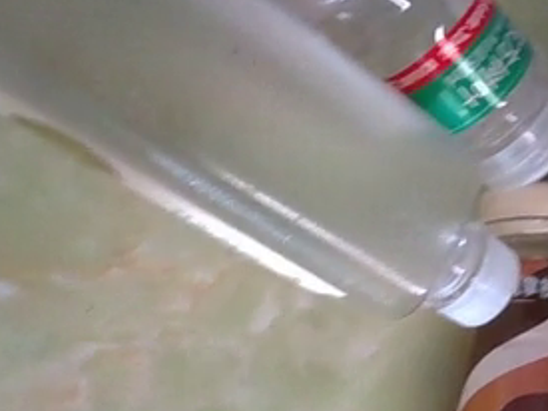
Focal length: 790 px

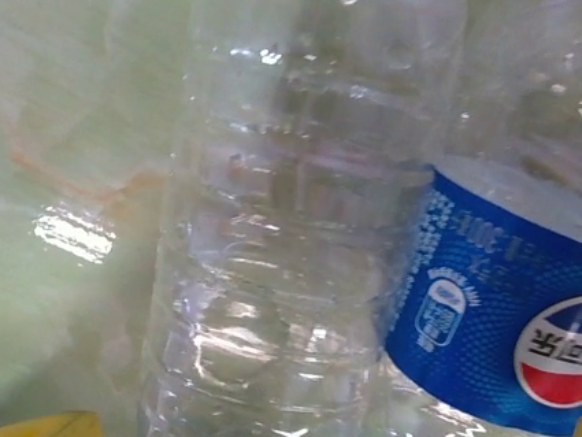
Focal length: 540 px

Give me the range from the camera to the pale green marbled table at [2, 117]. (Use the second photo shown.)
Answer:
About 134 millimeters
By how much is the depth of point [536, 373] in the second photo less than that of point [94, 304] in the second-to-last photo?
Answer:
136 millimeters
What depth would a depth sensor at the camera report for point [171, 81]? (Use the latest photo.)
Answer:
About 134 millimeters
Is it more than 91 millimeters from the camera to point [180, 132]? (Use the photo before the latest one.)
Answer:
Yes
